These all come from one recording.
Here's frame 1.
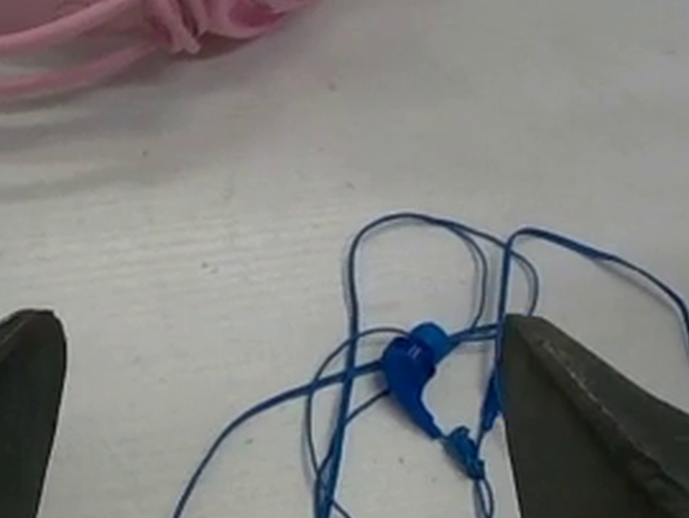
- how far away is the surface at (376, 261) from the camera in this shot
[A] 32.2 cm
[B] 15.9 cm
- [A]
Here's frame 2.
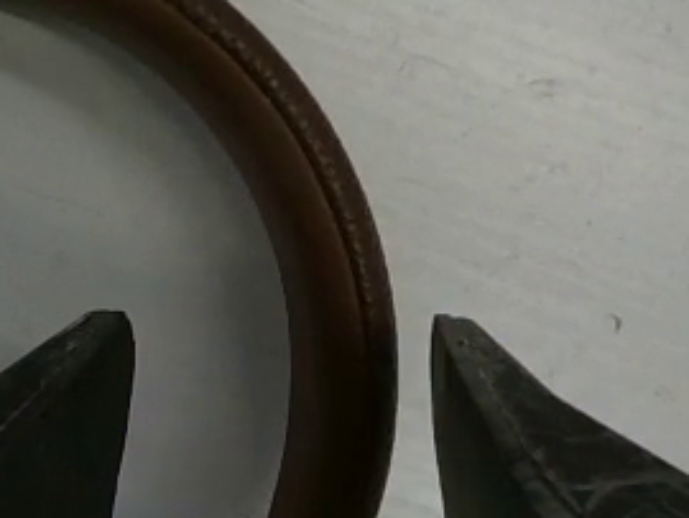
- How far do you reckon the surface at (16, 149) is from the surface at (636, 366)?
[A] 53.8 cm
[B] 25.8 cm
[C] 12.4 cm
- [C]
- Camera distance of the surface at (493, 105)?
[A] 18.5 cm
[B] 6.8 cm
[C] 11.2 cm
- [A]
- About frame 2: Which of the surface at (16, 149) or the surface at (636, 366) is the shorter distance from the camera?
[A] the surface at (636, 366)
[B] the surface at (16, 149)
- [B]
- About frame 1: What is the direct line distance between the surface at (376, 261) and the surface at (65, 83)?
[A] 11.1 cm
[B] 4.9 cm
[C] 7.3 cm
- [A]
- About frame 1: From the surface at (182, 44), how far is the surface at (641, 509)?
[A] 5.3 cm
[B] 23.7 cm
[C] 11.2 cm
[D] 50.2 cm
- [B]
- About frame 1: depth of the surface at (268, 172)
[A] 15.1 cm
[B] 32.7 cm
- [B]
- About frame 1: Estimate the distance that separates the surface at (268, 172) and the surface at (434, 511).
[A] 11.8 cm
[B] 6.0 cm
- [A]
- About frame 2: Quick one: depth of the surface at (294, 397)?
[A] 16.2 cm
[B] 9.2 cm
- [A]
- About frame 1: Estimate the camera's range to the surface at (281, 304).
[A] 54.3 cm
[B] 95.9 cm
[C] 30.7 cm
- [C]
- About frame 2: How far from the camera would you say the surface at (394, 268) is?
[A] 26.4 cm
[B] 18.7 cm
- [B]
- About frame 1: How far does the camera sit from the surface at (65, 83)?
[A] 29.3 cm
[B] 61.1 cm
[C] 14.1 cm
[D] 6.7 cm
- [A]
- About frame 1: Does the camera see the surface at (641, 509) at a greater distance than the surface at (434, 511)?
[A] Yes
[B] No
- [B]
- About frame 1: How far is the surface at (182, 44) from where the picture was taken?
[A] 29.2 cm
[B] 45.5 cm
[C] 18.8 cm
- [A]
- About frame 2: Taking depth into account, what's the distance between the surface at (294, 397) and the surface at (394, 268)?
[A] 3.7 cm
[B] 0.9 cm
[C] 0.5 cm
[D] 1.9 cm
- [A]
